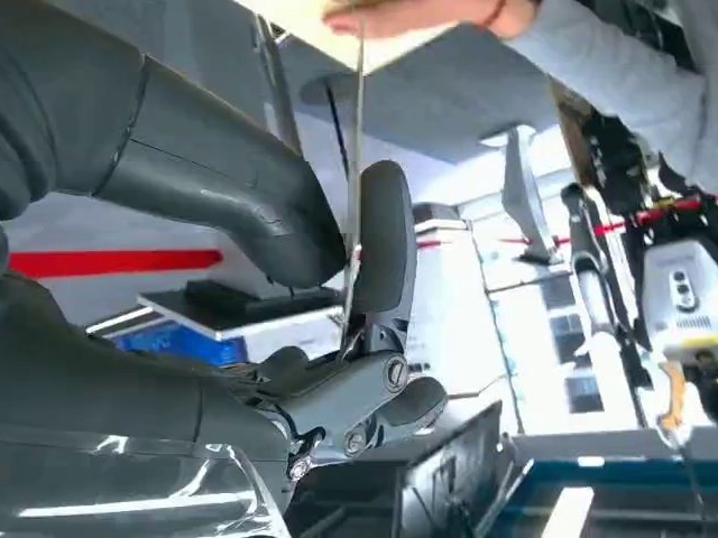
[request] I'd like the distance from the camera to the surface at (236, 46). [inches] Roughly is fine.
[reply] Looks like 49 inches.
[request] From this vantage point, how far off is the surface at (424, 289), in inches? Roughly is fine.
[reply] Around 233 inches.
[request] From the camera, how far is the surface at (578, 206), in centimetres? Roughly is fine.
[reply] I'd say 187 centimetres.
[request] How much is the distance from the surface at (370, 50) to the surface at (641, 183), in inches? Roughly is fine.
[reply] Around 55 inches.
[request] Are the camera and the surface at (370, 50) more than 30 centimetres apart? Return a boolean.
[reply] True
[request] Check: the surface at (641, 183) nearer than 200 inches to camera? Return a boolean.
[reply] True
